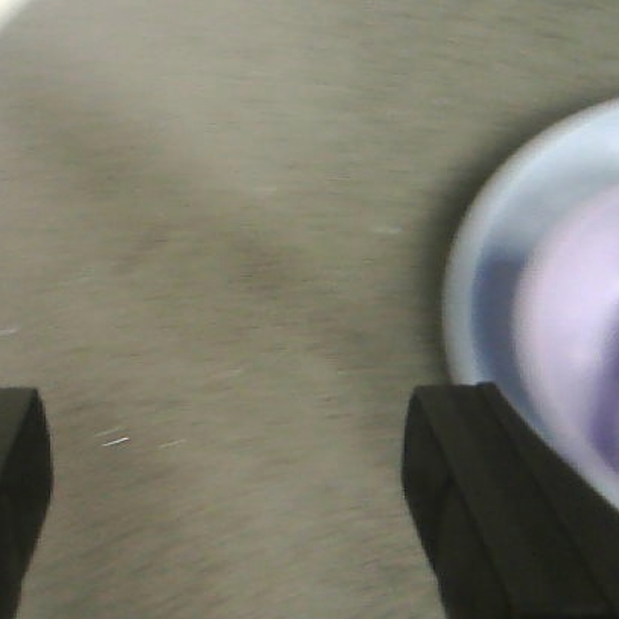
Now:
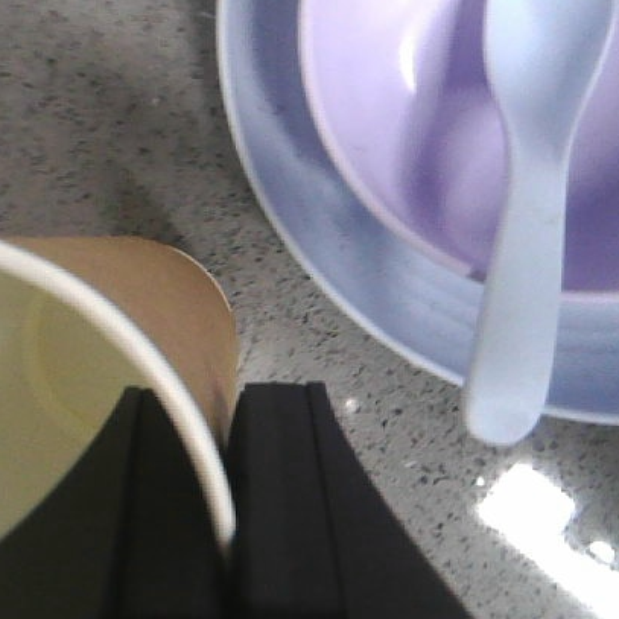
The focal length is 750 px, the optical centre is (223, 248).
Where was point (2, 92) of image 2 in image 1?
[288, 335]
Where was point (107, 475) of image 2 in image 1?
on the gripper
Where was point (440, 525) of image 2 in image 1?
out of view
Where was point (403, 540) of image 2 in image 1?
on the gripper
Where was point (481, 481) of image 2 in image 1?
out of view
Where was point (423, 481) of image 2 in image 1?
out of view
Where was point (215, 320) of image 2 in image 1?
hidden
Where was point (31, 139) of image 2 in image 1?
[305, 370]
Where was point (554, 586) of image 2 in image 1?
out of view
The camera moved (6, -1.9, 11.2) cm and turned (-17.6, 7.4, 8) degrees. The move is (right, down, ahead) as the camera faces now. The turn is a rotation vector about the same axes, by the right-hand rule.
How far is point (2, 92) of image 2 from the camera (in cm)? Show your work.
In image 1: (288, 335)
Lens distortion: small
With the camera's turn undone = (288, 335) rotated by (17.6, -7.4, -8) degrees = (186, 100)
Shift in x = 186 − 2 = 184 px
Pixels from centre = 186 − 223 = -37 px
Depth = (focal length × move right − pixels from centre × move ahead) ÷ shift = (750 × 6 − (-37) × 11.2) ÷ 184 = (4500 − (-414.4)) ÷ 184 = 4914.4 ÷ 184 = 26.7 cm
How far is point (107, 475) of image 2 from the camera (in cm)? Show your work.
In image 1: it moves with the camera, so can't triangulate
Depth ≈ 8.3 cm
